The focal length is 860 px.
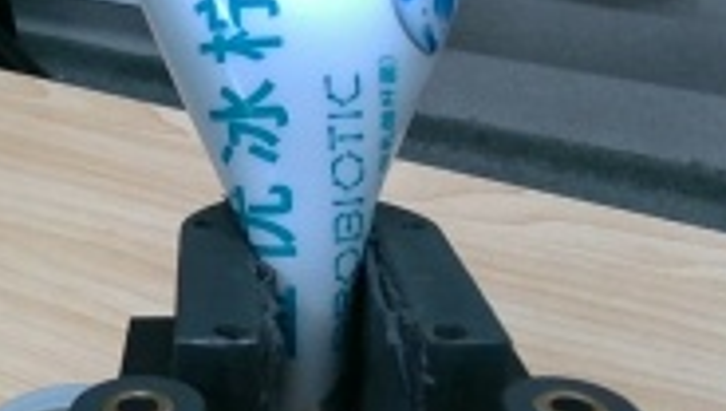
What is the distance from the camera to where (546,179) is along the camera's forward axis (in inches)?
52.76

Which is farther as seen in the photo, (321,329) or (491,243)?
(491,243)

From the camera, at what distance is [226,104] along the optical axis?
85 millimetres

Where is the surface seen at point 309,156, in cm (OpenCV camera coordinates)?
(-0.6, -0.5, 8.7)

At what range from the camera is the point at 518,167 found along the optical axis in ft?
4.457

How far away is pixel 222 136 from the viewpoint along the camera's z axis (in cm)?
8.6

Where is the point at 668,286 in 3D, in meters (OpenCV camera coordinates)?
(0.114, 0.031, 0.348)

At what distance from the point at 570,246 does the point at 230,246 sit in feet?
0.942

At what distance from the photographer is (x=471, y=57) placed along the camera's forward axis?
1587 millimetres

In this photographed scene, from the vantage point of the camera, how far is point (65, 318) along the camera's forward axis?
12.49 inches

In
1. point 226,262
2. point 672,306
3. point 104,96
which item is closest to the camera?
point 226,262

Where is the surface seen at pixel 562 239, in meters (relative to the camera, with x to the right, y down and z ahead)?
(0.079, 0.014, 0.365)

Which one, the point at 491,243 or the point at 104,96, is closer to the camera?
the point at 491,243

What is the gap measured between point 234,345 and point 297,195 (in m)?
0.019

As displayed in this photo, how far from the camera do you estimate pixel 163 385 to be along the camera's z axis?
0.233 feet

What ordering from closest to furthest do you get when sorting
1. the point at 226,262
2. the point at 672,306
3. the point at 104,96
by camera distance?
1. the point at 226,262
2. the point at 672,306
3. the point at 104,96

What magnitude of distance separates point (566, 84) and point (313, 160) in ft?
4.883

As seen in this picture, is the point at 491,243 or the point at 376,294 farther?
the point at 491,243

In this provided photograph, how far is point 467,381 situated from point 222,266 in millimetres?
27

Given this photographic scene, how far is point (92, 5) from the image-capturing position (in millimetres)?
1550

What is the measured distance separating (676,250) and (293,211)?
30.4 centimetres

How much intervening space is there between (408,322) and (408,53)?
2.6 cm

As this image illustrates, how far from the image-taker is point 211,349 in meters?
0.074
